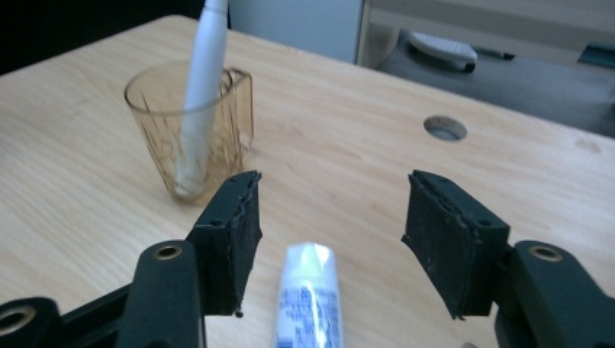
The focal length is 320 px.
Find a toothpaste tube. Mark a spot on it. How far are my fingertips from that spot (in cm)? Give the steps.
Where the fingertips would meet: at (331, 192), depth ~ 11.2 cm
Toothpaste tube: at (308, 302), depth ~ 18.3 cm
Ahead = object depth - fingertip depth = 18.3 - 11.2 = 7.1 cm
Right of the fingertips ~ -0.8 cm
Down from the fingertips ~ 6.8 cm
Straight-line distance = sqrt(ahead**2 + right**2 + down**2) = sqrt(7.1**2 + (-0.8)**2 + 6.8**2) = 9.9 cm
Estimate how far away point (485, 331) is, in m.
0.209
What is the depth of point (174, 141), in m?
0.229
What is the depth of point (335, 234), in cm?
26.2
